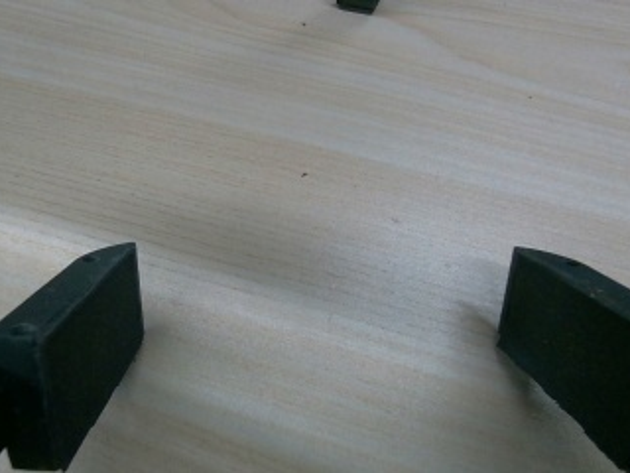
Between the point at 321,200 and the point at 28,115, how far is it (centimeters)? Just the number.
Answer: 9.7
What distance separates the point at 174,22 from the camera (centimeters)? Just the number.
Answer: 15.3
the point at 144,192 vs the point at 575,267, which is further away
Answer: point at 144,192
What distance is the point at 28,115 from the camera at (centimeters)? Just the number.
Answer: 12.8
